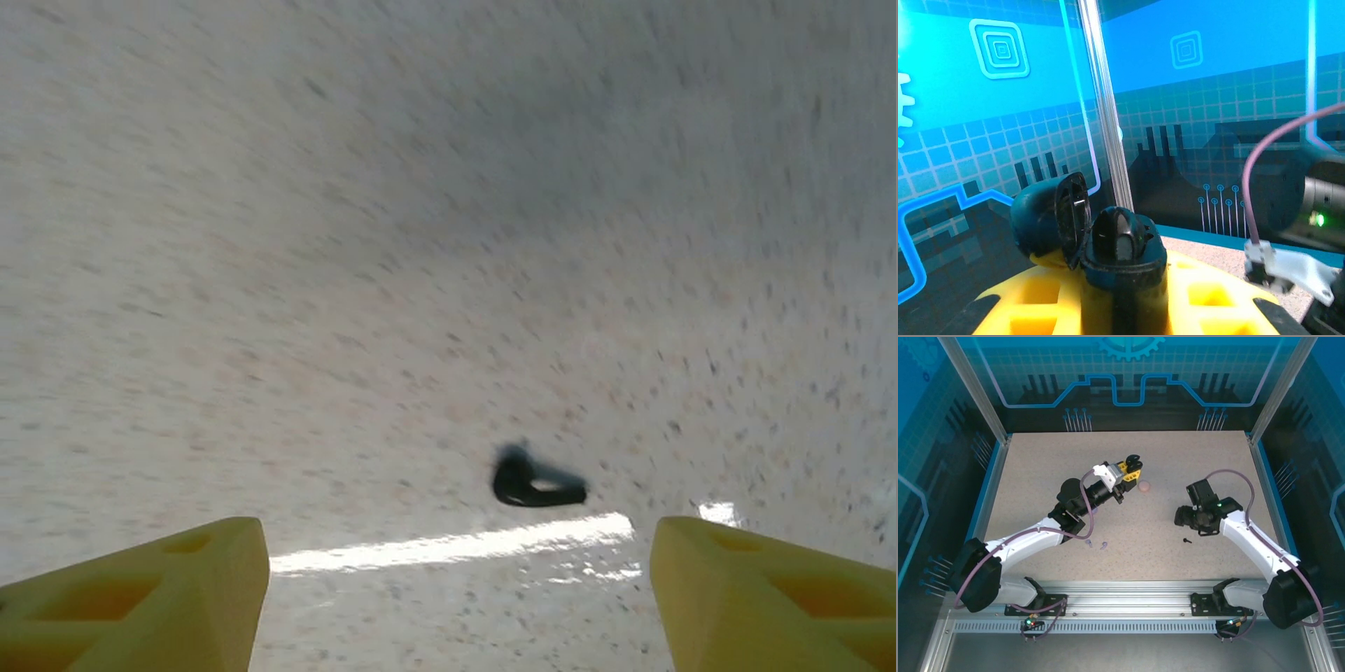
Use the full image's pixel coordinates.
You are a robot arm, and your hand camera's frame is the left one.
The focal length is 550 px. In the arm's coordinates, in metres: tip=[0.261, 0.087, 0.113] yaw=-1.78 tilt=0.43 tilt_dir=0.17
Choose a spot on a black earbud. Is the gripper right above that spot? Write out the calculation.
Black earbud: at (515, 483)
Going straight down, the gripper lands at: (503, 421)
Gap right in the picture: about 0.004 m
Gap up in the picture: about -0.021 m
Picture right, in the arm's axes = (cos(yaw), sin(yaw)) = (cos(-1.78), sin(-1.78)) = (-0.208, -0.978)
Picture up, in the arm's axes = (-sin(yaw), cos(yaw)) = (0.978, -0.208)
Move = gap right * picture right + gap up * picture up = 0.004 * (-0.208, -0.978) + (-0.021) * (0.978, -0.208) = (-0.021, 0.000) m
Goal = tip + move = (0.261, 0.087) + (-0.021, 0.000) = (0.240, 0.087) m
Length of the move = sqrt((-0.021)^2 + 0.000^2) = 0.021 m
Lined up (within 0.02 m)? 0.021 >= 0.02, so no
